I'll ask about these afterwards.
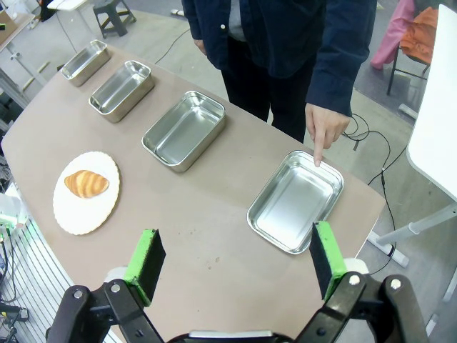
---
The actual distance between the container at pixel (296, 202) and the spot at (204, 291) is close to 25.7 cm.
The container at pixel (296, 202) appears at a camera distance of 51.6 cm.
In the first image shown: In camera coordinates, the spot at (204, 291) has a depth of 47.4 cm.
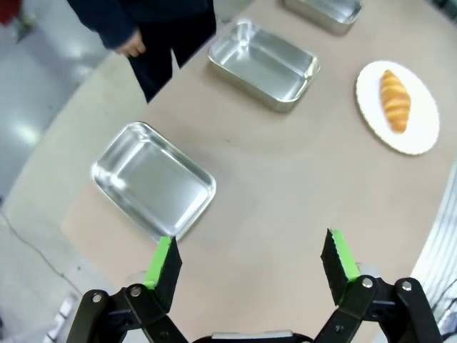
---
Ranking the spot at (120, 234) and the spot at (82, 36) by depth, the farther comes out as the spot at (82, 36).
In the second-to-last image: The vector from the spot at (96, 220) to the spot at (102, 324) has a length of 53.8 cm.
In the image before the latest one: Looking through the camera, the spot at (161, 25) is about 230.5 cm away.
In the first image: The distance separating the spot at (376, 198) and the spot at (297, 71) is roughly 42.9 cm.
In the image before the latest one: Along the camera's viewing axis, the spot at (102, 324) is 8.5 cm out.
